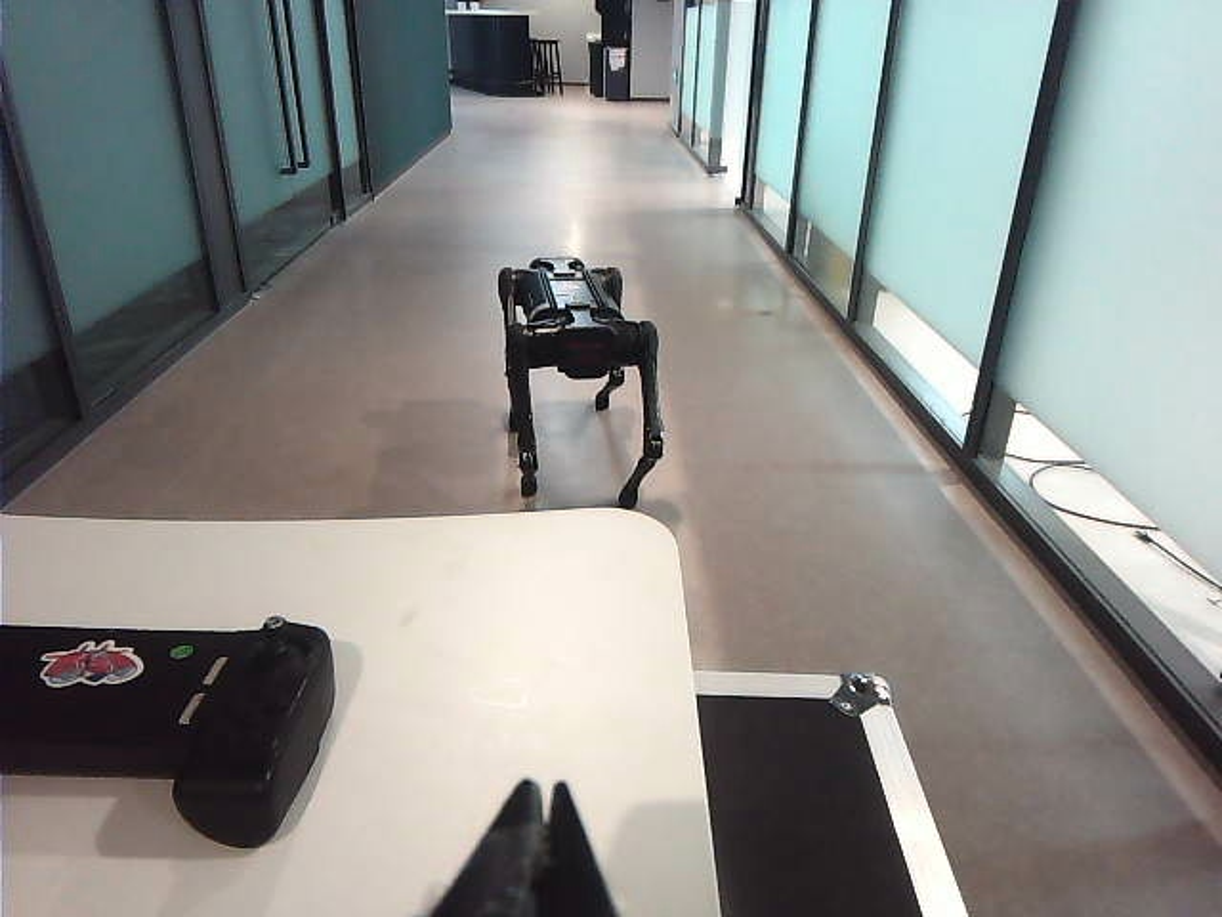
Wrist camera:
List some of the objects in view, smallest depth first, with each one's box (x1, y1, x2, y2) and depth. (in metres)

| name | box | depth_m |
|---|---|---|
| black quadruped robot | [0, 617, 334, 848] | 0.359 |
| black quadruped robot | [498, 256, 664, 508] | 1.826 |
| black trash bin | [603, 46, 630, 101] | 7.000 |
| black stool | [531, 38, 563, 96] | 7.115 |

